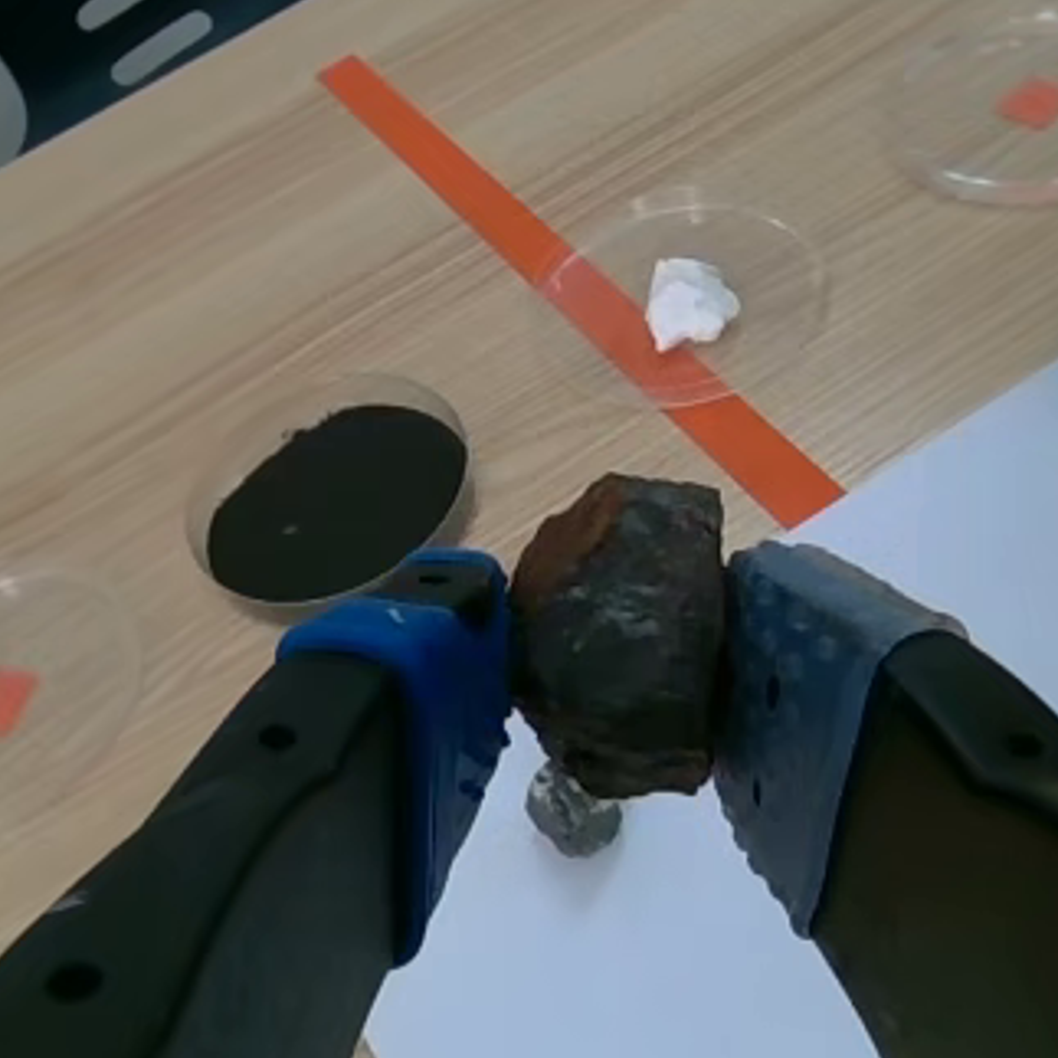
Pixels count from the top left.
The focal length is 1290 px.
Length of the dark brown mineral? Answer: around 3.6 centimeters
is the dark brown mineral over 5 centimeters wide Answer: no
Let me know the depth of the dark brown mineral. Answer: around 13.6 centimeters
